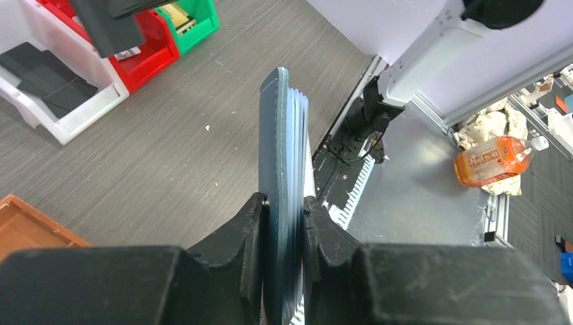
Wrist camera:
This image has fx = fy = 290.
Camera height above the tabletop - 46.8 centimeters
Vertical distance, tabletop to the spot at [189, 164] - 0.0 centimeters
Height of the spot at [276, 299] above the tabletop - 35.9 centimeters
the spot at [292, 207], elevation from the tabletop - 36.8 centimeters
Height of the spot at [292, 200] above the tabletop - 36.8 centimeters
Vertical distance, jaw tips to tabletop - 33.8 centimeters
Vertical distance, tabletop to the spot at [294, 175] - 37.2 centimeters
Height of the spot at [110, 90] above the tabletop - 4.3 centimeters
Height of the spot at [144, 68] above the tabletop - 4.5 centimeters
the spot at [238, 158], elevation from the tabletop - 0.0 centimeters
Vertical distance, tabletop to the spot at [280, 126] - 37.8 centimeters
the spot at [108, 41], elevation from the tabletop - 18.9 centimeters
